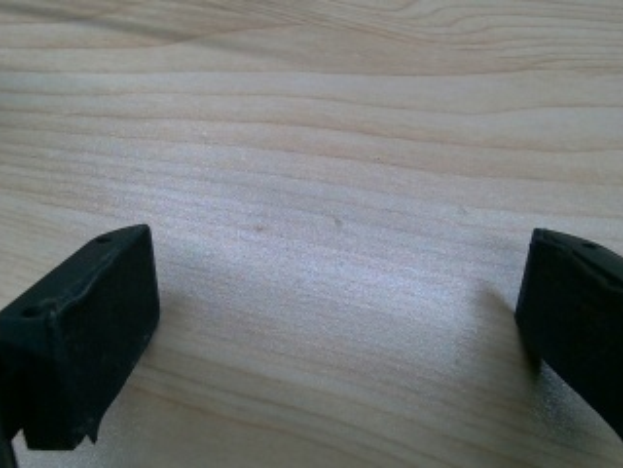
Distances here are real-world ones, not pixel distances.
Measure pixel (618,445) to pixel (20,353), straight line. Round it. Answer in a sentence.
Answer:
My estimate is 11 cm.
Which one is deeper in the image, pixel (409,266) or pixel (561,96)? Tell me briefly.
Answer:
Probably pixel (561,96).
What depth does the camera see pixel (20,353) at? Round it. Answer in a sentence.
Answer:
The depth is 6 cm.
Is pixel (614,197) more in the foreground than pixel (201,389)?
Answer:
no
Range to pixel (581,258)? Round it. Tell me briefly.
Answer:
Looks like 7 cm.
Checking: how far is pixel (618,445) from my camera right now? Round it. Tell me briefly.
Answer:
Depth: 9 cm.
